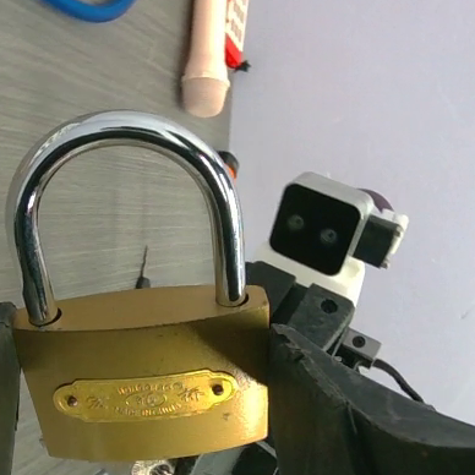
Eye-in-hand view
For someone facing the lens head-on, which arm, left or right, could reach the shackle without crossing their body?
right
Does moving the shackle to the image centre require decreasing its x-coordinate?
no
